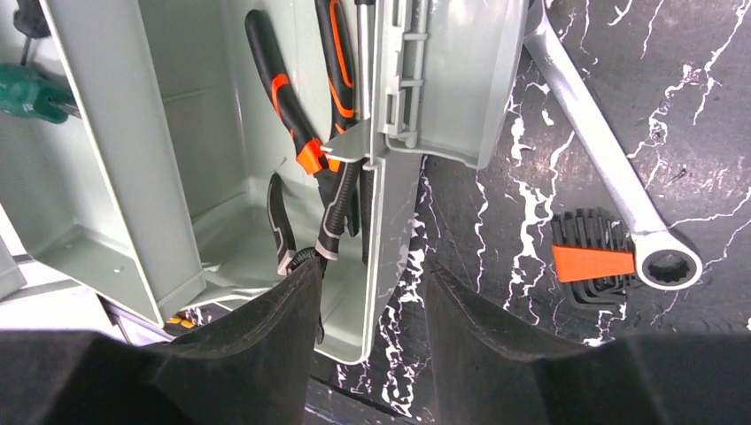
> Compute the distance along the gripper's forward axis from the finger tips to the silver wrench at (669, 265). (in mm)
54 mm
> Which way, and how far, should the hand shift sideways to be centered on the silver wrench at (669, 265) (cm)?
right: 19.8 cm
